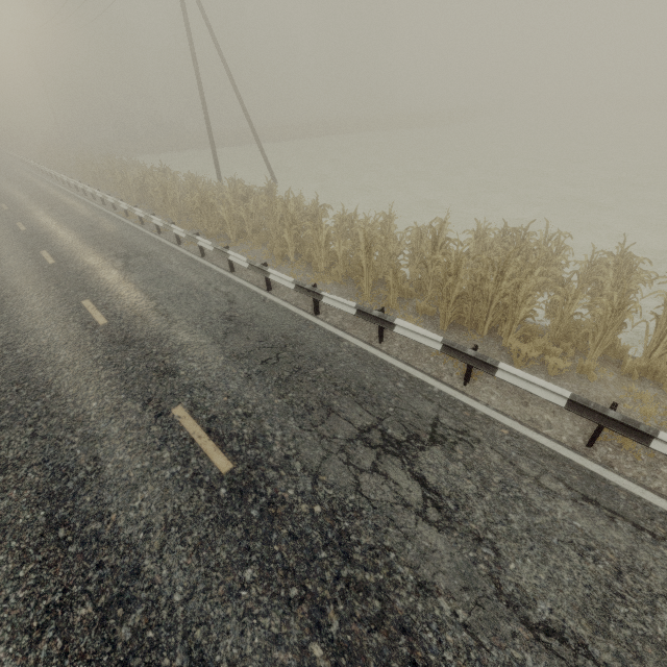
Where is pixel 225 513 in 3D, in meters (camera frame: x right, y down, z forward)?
(-1.41, 2.35, 4.35)

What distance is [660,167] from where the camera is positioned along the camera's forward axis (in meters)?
22.8

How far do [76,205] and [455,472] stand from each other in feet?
76.1

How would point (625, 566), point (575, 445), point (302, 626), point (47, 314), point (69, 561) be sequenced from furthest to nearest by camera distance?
point (47, 314) > point (575, 445) > point (69, 561) > point (625, 566) > point (302, 626)

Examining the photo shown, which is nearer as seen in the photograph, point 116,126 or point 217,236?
point 217,236

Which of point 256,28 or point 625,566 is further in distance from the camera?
point 256,28

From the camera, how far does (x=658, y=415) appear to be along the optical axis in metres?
5.59

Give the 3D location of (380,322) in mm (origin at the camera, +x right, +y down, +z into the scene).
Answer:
(970, -224, 6820)

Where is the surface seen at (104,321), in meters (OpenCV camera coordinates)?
(-5.73, -0.30, 8.36)

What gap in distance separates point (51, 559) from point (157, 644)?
6.07 ft

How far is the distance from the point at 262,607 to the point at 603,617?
3.48 meters

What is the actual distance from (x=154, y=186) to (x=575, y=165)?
28723mm

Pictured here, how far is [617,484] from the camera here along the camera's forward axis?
4.52m

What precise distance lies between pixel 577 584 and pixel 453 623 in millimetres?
1453

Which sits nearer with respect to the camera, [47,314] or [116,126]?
[47,314]

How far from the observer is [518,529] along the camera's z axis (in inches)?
159

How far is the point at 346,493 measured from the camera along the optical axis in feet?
14.7

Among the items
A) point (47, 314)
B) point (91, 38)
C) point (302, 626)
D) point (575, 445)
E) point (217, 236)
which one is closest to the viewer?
point (302, 626)

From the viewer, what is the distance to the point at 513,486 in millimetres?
4508

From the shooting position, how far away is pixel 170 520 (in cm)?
432

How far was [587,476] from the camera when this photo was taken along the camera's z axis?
4.61 meters
